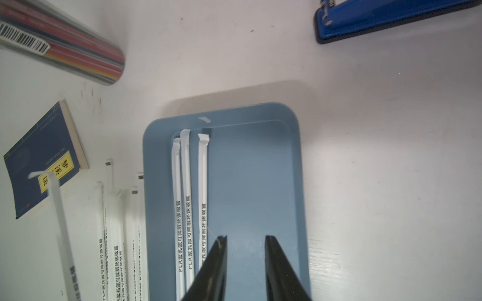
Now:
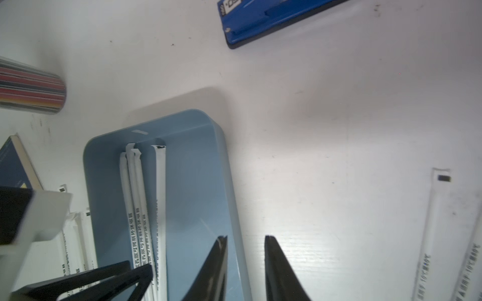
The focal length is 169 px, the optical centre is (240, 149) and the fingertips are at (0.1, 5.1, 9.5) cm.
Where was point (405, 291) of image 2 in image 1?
out of view
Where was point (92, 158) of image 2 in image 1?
[152, 138]
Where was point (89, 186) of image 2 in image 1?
[148, 166]
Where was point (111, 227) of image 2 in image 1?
[161, 211]
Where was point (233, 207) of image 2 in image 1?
[302, 209]
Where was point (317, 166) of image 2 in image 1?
[402, 179]
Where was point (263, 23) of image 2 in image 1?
[365, 21]
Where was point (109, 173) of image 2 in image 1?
[162, 157]
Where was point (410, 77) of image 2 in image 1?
out of view
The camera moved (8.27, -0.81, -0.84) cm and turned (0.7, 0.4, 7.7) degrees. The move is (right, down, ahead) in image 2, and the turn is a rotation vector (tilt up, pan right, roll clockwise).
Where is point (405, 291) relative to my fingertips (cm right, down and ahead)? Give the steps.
Match in image 1: out of view, so can't triangulate
Estimated depth: about 16.1 cm
Right of the camera: about 15.7 cm
Down from the camera: about 12.6 cm
From the fingertips = (right, down, depth) - fingertips = (15.7, 12.6, 16.1) - (0.1, 5.1, 9.5) = (15.6, 7.5, 6.6) cm
Would closing now pinch that exact spot? no
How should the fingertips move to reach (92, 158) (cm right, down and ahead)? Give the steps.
Match in image 1: (152, 138)
Lens distortion: small
With the camera's turn undone = (152, 138) rotated by (-0.7, -0.4, -7.7) degrees = (150, 152)
Disparity in x = 150 - 92 = 58 px
Pixels from centre = 150 - 240 = -90 px
Depth = (focal length * move right - pixels from centre * move ahead) / disparity = (169 * 8.27 - (-90) * (-0.84)) / 58 = (1397.63 - 75.6) / 58 = 1322.03 / 58 = 22.8 cm
Right of the camera: about -20.1 cm
Down from the camera: about 1.1 cm
From the fingertips = (right, down, depth) - fingertips = (-20.1, 1.1, 22.8) - (0.1, 5.1, 9.5) = (-20.2, -4.0, 13.3) cm
Would closing now pinch that exact spot? no
